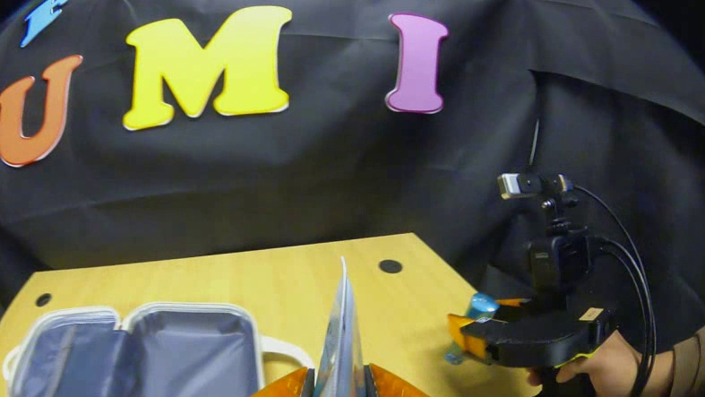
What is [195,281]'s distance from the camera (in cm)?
49.0

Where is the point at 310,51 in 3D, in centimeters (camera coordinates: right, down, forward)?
(-7.8, -33.8, 49.3)

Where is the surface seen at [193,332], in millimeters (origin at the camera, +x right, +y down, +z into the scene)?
(-246, 222, 337)

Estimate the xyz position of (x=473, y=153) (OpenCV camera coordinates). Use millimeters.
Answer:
(299, -136, 659)

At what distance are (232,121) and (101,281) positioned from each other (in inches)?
19.51

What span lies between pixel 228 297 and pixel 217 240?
0.524 feet

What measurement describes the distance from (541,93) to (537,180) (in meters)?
0.496

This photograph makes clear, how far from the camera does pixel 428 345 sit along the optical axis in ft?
1.257

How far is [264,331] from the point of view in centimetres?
39.3

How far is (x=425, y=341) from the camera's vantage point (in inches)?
15.36

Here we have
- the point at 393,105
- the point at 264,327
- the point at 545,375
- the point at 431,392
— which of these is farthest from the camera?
the point at 393,105

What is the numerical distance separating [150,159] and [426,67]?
1.997 feet

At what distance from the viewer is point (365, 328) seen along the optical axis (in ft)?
1.360

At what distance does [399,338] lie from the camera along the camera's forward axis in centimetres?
39.7

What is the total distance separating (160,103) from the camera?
16.96 inches

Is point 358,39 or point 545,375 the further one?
point 358,39

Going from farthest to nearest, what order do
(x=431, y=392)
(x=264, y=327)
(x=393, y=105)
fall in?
1. (x=393, y=105)
2. (x=264, y=327)
3. (x=431, y=392)

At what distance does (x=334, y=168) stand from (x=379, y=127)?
13.9 centimetres

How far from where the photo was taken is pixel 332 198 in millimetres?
621

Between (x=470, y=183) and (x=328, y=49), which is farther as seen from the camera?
(x=470, y=183)

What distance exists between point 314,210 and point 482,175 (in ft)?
1.413

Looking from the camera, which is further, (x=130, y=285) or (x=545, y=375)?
(x=130, y=285)

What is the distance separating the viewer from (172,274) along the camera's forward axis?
0.497 meters
